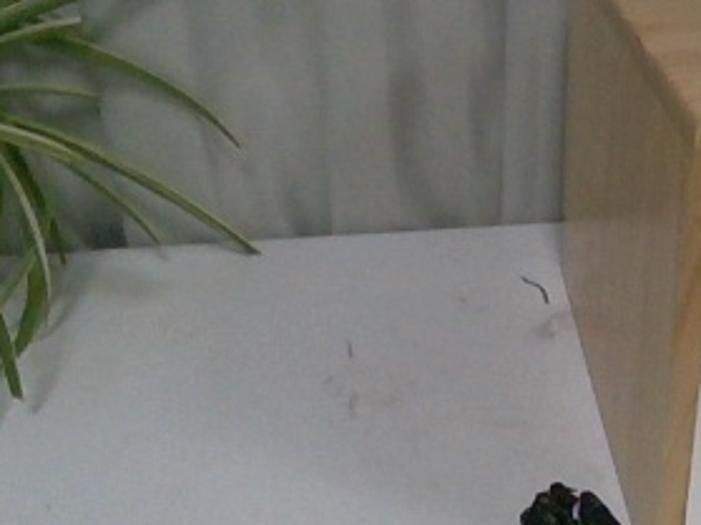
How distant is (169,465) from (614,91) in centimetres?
28.0

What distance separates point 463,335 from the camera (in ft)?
1.912

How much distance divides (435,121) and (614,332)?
244mm

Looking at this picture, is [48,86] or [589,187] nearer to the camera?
[589,187]

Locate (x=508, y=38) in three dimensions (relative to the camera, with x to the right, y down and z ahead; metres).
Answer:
(0.098, -0.137, 0.613)

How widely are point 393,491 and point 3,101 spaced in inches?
13.81

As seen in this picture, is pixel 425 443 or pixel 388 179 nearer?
pixel 425 443

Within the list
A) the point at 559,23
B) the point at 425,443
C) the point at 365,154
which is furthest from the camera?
the point at 365,154

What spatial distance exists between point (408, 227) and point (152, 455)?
0.854 ft

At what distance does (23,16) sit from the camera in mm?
593

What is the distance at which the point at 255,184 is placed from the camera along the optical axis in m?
0.684

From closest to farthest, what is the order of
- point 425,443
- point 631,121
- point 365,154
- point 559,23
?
1. point 631,121
2. point 425,443
3. point 559,23
4. point 365,154

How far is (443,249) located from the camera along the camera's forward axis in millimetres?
672

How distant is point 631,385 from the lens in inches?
16.59

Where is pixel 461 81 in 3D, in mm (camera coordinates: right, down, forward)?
(72, -116, 641)

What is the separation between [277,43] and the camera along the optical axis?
2.083 ft

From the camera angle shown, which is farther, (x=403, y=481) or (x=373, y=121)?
(x=373, y=121)

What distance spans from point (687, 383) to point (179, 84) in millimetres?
400

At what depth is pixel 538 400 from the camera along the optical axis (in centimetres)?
52.3

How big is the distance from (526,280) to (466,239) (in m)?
0.068

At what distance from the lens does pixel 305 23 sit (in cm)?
62.8

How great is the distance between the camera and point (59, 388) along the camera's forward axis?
0.570 meters

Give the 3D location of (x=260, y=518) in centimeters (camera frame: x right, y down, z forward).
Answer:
(-4.1, 11.8, 46.7)
